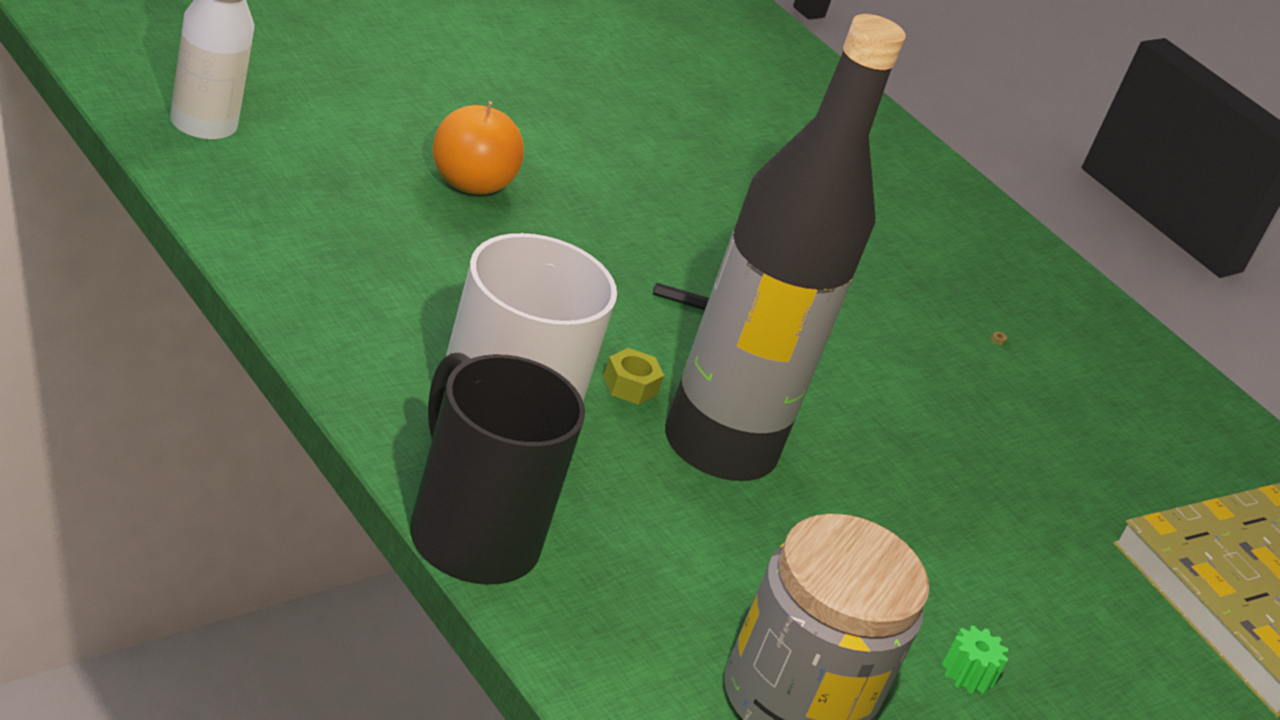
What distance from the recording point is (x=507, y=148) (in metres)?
1.347

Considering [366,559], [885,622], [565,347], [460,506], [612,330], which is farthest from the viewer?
[366,559]

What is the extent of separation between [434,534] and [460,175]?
36.6 cm

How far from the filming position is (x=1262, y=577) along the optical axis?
4.042 ft

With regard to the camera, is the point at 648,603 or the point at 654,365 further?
the point at 654,365

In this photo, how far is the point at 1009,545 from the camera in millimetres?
1222

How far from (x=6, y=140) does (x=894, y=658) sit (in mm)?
872

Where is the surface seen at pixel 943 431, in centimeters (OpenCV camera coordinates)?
(20.5, 4.8, 130.2)

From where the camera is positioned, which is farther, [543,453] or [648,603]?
[648,603]

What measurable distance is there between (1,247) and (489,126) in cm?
47.7

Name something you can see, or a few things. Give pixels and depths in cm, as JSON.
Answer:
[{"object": "jar", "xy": [828, 623], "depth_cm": 97.6}, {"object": "bottle", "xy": [785, 274], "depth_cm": 110.8}]

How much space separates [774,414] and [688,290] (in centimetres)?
20.6

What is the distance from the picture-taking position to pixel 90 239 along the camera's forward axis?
1.619 meters

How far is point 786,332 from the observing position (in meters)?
1.131

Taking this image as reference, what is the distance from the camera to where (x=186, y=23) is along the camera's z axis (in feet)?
4.273

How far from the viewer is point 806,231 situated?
1.090 metres

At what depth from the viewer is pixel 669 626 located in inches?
42.57

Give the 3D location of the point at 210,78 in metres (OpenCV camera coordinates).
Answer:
(-0.293, -0.192, 1.315)
